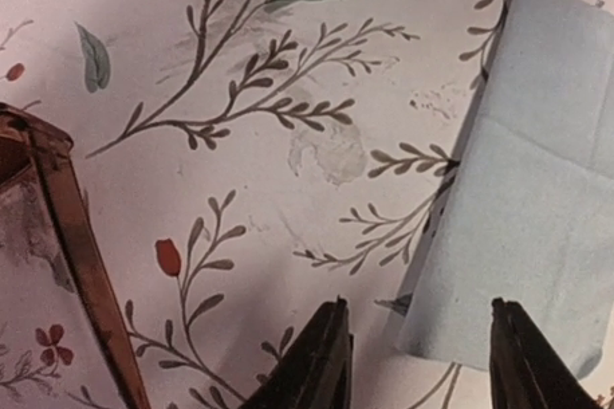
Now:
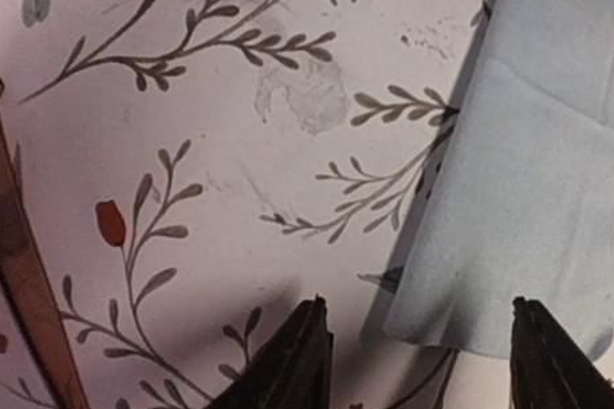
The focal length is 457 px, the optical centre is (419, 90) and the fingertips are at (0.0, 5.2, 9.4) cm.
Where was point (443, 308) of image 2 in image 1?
[446, 328]
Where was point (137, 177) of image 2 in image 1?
[190, 220]
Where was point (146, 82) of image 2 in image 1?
[197, 142]
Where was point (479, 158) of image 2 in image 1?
[476, 203]
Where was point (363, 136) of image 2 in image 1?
[379, 186]
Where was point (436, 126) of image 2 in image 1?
[440, 177]
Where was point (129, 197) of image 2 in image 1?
[184, 236]
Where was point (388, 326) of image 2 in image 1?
[399, 343]
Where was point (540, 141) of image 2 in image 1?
[532, 186]
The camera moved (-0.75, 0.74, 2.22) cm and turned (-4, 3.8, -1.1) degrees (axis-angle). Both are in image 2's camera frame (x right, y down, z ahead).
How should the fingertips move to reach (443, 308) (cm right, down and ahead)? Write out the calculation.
In image 1: (446, 328)
Lens distortion: large, but it has little effect on this depth
Corrected for the turn = (446, 328) rotated by (4, -3.8, 1.1) degrees = (411, 289)
Disparity in x = 411 − 443 = -32 px
Pixels from centre = 411 − 419 = -8 px
Depth = (focal length × move right − pixels from centre × move ahead) ÷ disparity = (457 × (-0.75) − (-8) × 2.22) ÷ (-32) = (-342.75 − (-17.76)) ÷ (-32) = -324.99 ÷ (-32) = 10.2 cm
Right of the camera ≈ 0.6 cm
Down from the camera ≈ 5.3 cm
Offset = (right, down, depth) − fingertips = (0.6, 5.3, 10.2) − (0.0, 5.2, 9.4) = (0.6, 0.1, 0.8) cm
Would closing now pinch that exact spot? maybe
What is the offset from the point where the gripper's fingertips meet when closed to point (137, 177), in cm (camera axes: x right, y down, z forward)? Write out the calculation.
In image 1: (190, 220)
Lens distortion: too large to triangulate
Estimated depth ≈ 9.3 cm
Right of the camera ≈ -6.7 cm
Down from the camera ≈ 2.1 cm
Offset = (right, down, depth) − fingertips = (-6.7, 2.1, 9.3) − (0.0, 5.2, 9.4) = (-6.7, -3.1, -0.1) cm
Would closing now pinch that exact spot? no
